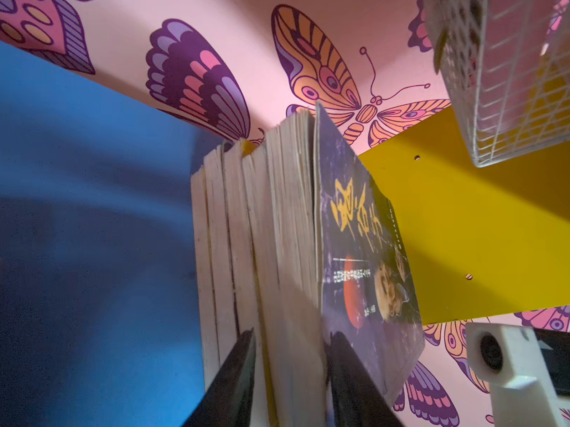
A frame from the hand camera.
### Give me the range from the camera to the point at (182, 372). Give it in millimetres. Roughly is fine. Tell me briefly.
123 millimeters.

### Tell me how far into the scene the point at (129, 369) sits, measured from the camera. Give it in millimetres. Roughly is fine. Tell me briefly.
I'd estimate 107 millimeters.

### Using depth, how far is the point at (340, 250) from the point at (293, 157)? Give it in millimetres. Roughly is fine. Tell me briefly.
43 millimeters

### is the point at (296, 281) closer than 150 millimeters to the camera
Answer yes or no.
yes

